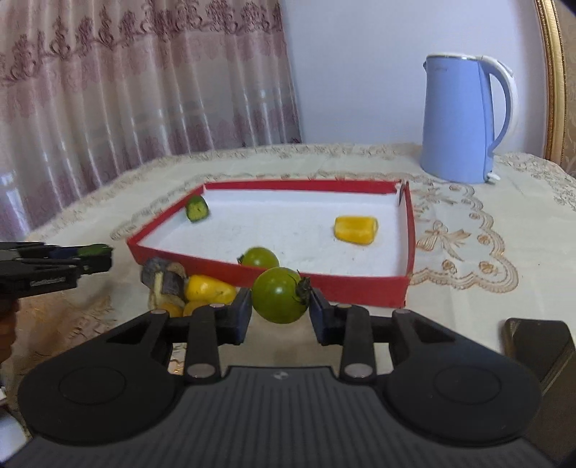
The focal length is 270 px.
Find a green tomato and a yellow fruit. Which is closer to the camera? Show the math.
Green tomato: at (280, 295), depth ≈ 13.0 cm
Yellow fruit: at (356, 229), depth ≈ 27.7 cm
Depths: 13.0 < 27.7
Answer: green tomato
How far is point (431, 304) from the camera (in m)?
0.19
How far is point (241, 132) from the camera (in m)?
1.28
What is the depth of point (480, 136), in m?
0.34
